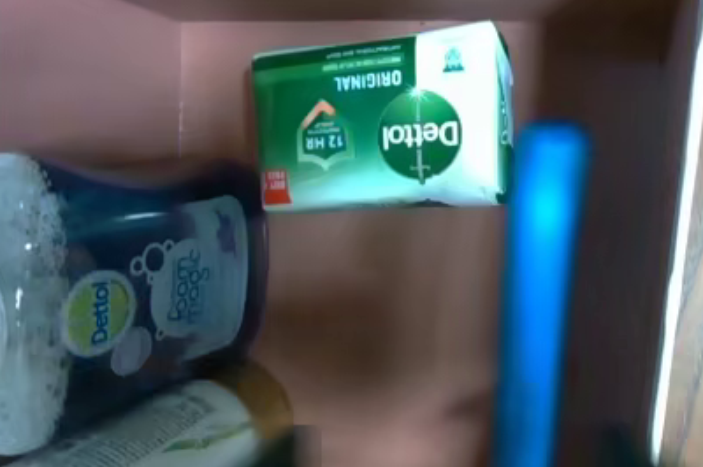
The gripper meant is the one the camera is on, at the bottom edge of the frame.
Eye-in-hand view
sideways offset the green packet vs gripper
It comes to 1.7 centimeters left.
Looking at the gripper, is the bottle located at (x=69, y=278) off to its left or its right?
I'm going with left.
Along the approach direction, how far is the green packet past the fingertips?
Looks like 11.3 centimeters.
